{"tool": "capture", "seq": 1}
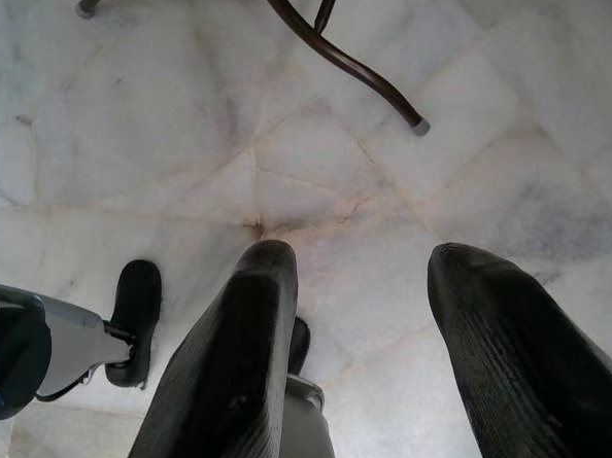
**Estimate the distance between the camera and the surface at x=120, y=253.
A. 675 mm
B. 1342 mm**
A

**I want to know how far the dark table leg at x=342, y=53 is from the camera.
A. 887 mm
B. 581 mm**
B

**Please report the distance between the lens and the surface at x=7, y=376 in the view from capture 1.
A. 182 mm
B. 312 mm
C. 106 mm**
B

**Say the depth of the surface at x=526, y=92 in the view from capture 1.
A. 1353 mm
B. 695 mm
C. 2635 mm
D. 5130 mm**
B

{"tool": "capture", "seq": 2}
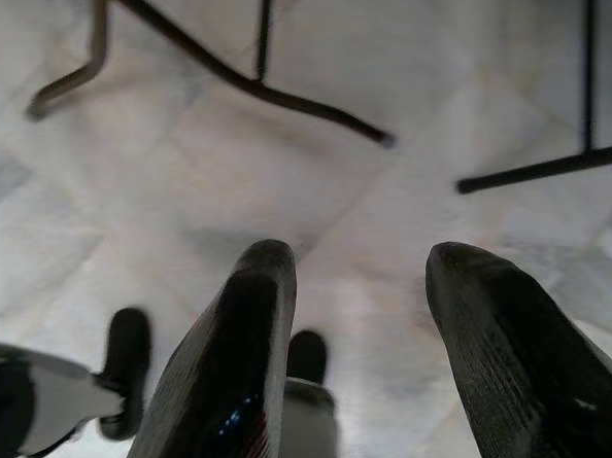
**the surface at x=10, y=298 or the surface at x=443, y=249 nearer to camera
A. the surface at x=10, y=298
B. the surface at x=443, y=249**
B

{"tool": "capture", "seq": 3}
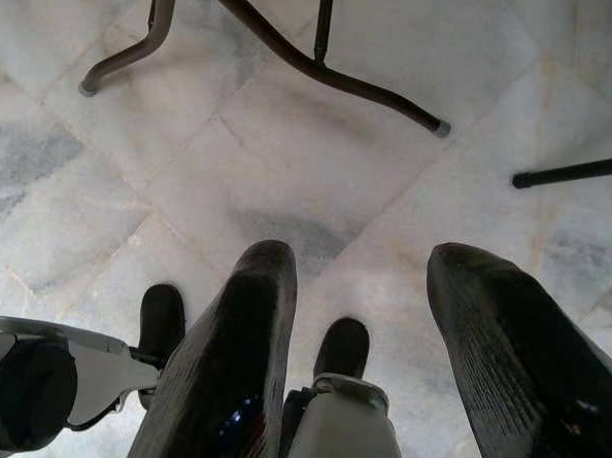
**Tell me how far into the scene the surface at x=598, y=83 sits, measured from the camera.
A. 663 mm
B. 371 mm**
A

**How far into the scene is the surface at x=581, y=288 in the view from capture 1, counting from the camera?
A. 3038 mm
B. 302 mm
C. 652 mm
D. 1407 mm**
C

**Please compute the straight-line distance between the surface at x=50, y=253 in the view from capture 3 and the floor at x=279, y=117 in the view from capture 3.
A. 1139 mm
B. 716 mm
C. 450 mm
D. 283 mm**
C

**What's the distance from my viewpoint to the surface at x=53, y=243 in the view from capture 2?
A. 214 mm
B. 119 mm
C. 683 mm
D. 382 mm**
C

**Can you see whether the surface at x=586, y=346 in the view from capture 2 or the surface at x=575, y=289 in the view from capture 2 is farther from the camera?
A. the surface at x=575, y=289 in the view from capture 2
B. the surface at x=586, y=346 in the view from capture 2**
A

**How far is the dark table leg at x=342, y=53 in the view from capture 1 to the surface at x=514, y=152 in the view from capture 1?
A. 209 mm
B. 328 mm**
B

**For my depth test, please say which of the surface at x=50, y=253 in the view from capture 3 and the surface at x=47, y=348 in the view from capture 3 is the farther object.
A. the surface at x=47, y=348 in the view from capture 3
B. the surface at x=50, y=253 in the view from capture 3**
B

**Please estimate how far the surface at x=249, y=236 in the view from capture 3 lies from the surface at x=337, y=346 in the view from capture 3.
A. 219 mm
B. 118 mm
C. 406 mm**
A

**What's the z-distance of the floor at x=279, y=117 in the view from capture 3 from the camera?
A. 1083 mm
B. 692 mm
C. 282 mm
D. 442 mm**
B

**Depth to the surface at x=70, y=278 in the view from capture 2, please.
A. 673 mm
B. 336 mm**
A

